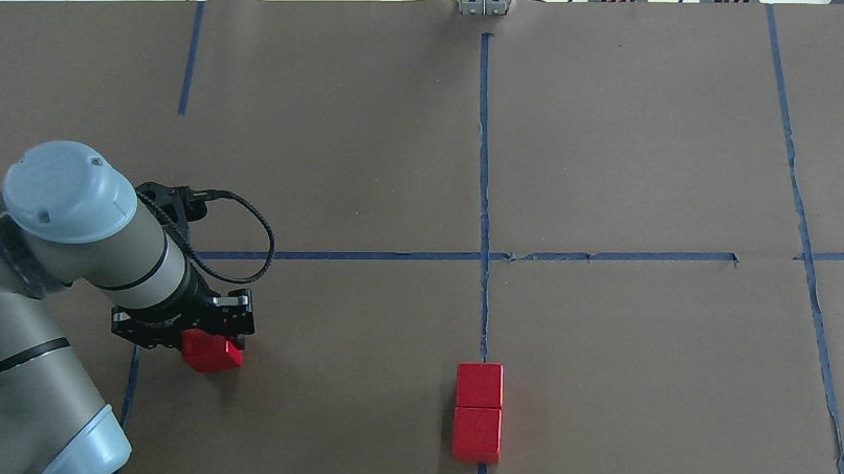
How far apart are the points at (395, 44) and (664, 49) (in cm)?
37.3
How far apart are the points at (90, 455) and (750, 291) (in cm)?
71.3
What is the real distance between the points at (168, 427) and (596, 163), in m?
0.607
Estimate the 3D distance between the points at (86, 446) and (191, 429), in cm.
27.2
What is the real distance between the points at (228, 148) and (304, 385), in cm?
34.4
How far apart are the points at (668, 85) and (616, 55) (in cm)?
8.6
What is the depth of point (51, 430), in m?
0.541
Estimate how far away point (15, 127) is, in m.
0.960
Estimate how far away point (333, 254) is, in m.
0.897
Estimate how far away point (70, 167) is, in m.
0.522
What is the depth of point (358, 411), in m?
0.828
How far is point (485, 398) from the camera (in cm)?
77.9
